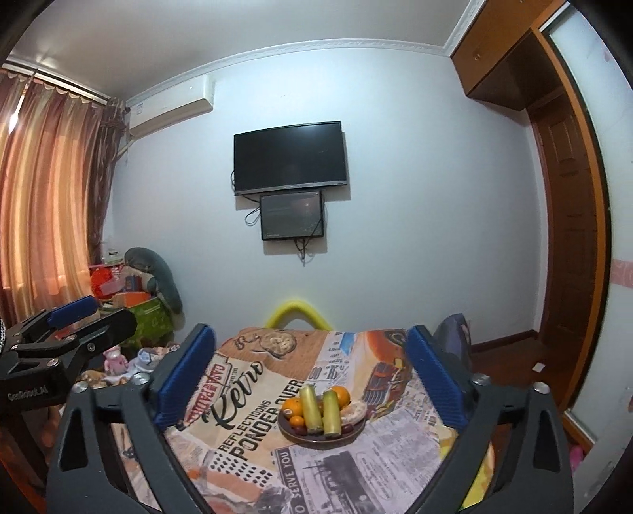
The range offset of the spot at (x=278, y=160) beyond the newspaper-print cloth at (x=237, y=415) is 1.0 m.
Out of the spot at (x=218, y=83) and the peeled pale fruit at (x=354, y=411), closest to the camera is the peeled pale fruit at (x=354, y=411).
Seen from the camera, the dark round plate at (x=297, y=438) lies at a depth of 0.4 m.
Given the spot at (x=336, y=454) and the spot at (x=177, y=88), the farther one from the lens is the spot at (x=177, y=88).
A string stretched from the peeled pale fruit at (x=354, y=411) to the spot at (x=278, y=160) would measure 1.4 m.
